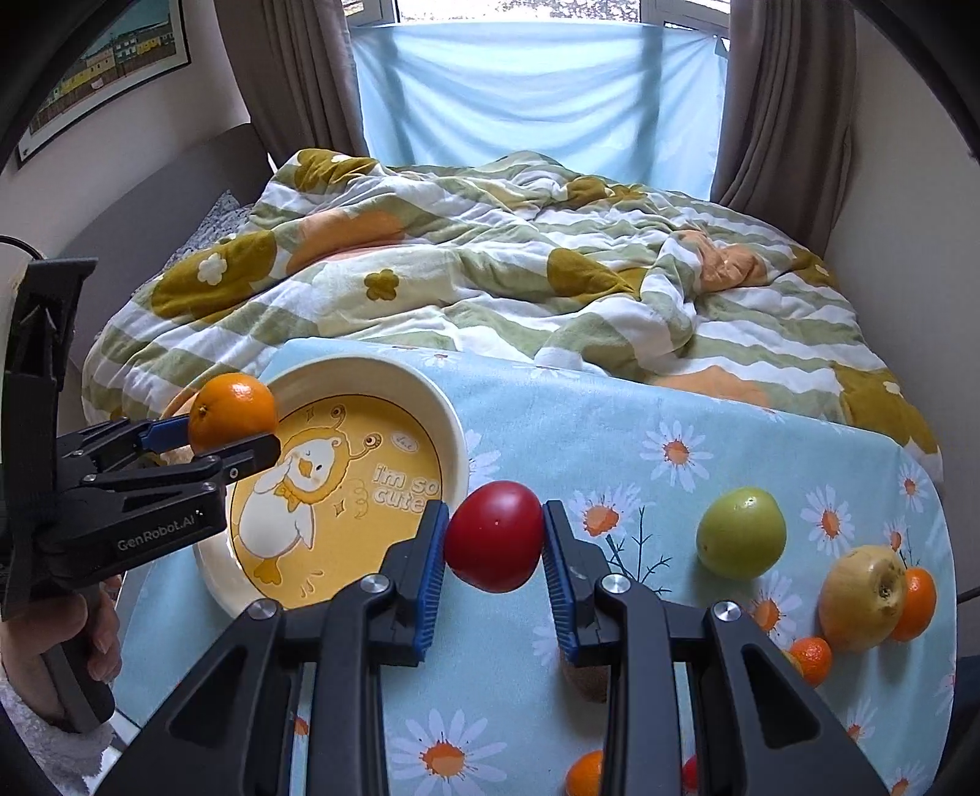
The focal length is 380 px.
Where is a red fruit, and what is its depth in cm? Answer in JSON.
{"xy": [495, 537], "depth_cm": 10.0}
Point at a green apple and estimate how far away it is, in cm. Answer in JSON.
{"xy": [743, 529], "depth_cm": 16.0}
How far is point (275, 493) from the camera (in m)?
0.234
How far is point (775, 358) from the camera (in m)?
0.503
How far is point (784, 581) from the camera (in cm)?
17.5
